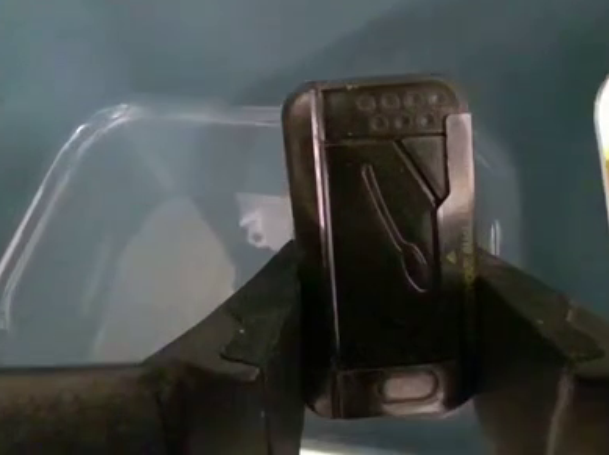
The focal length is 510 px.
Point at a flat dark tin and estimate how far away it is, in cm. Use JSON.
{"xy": [376, 219], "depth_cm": 8.2}
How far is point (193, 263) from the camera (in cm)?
24.7
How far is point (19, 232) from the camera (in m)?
0.26
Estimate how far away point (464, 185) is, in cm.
8.2
